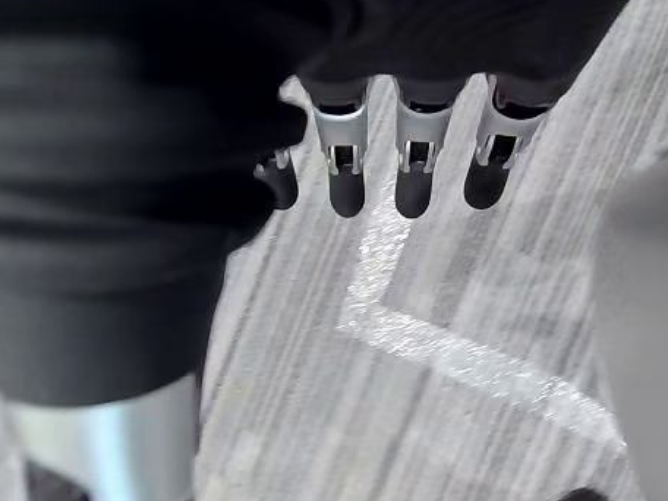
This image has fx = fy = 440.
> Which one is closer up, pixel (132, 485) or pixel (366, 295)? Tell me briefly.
pixel (132, 485)
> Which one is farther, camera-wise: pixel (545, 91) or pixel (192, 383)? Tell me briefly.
Pixel (545, 91).
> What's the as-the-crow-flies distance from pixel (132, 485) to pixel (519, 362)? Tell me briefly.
52.0 centimetres
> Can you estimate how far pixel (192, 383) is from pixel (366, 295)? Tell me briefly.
Roughly 50.6 centimetres in a straight line.
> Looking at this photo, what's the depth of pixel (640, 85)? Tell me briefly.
I'd say 51.3 centimetres.
